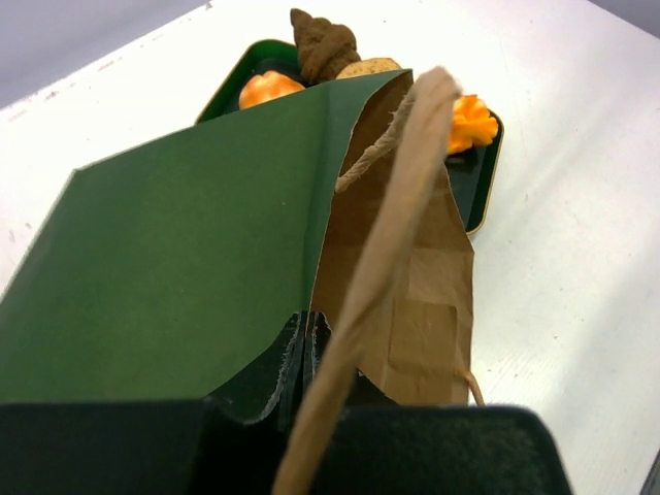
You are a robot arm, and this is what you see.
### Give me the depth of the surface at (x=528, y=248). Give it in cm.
41.3 cm

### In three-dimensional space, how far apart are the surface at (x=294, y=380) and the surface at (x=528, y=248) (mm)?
388 mm

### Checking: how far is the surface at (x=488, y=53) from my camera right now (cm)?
54.3 cm

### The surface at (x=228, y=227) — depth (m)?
0.189 m

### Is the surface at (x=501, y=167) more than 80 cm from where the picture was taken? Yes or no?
no

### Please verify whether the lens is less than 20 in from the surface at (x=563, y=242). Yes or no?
yes

